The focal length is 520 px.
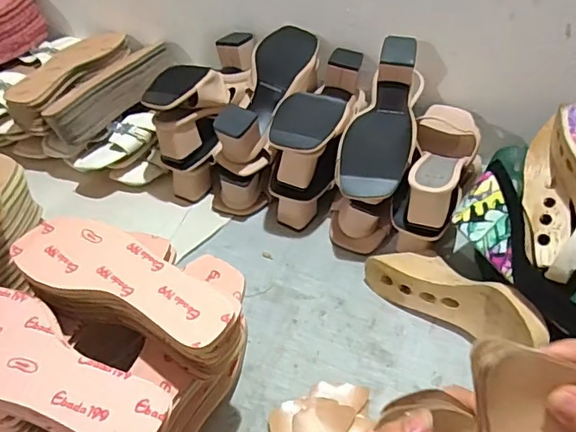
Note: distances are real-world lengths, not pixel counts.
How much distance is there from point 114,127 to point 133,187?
0.327 feet

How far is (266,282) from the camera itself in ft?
2.334

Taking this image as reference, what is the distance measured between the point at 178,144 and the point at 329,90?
242 mm

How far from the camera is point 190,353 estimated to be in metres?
0.457

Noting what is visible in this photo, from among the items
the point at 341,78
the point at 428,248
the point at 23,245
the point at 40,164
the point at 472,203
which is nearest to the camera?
the point at 23,245

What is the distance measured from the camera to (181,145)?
0.750 metres

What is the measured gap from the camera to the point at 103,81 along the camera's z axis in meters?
0.858

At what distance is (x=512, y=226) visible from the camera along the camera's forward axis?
60.2 centimetres

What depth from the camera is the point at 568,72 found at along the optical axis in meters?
0.706

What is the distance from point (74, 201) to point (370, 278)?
47.1 cm

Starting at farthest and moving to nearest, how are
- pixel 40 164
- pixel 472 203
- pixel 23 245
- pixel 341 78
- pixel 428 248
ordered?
pixel 40 164, pixel 341 78, pixel 428 248, pixel 472 203, pixel 23 245

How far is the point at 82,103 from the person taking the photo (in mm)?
819

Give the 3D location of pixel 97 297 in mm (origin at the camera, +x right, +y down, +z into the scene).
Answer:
(-181, 78, 491)

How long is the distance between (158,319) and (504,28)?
1.934ft

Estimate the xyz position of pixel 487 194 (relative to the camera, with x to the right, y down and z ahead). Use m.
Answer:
(0.243, -0.026, 0.636)

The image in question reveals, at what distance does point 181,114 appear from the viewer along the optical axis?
725 millimetres

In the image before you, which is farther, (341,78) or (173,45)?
(173,45)

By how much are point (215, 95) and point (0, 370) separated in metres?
0.452

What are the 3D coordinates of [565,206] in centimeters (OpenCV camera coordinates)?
(34.7, -1.2, 65.4)

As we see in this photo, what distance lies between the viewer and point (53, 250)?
0.514m

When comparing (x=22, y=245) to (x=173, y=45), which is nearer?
(x=22, y=245)

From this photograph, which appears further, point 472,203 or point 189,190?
point 189,190

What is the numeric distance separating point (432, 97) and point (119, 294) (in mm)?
558
